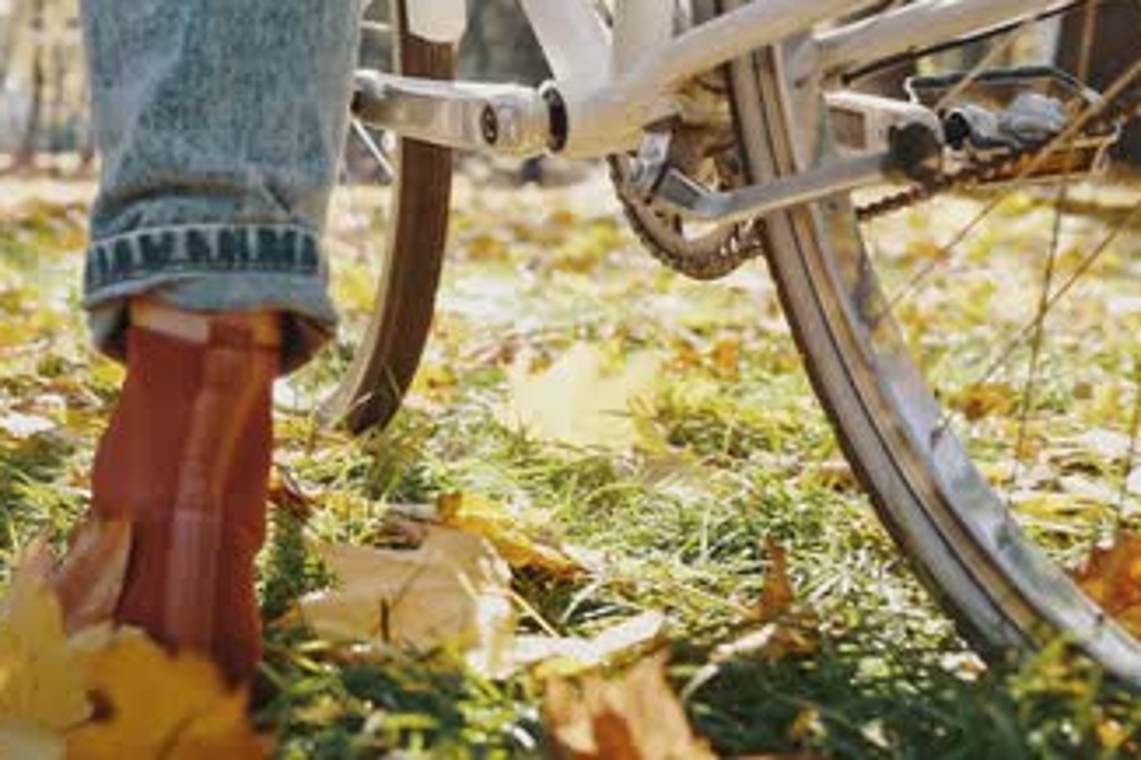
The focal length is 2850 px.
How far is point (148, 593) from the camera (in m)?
1.509
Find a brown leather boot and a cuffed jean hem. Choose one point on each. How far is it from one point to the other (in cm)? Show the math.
Brown leather boot: at (190, 478), depth: about 151.4 cm
Cuffed jean hem: at (211, 278), depth: about 150.7 cm
Gap in the image plane: about 10.7 cm
Depth gap = 151.4 - 150.7 = 0.7 cm
Straight-line distance = sqrt(gap in the image plane^2 + depth gap^2) = sqrt(10.7^2 + 0.7^2) = 10.7 cm
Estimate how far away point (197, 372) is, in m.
1.515
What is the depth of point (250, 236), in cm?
151.7
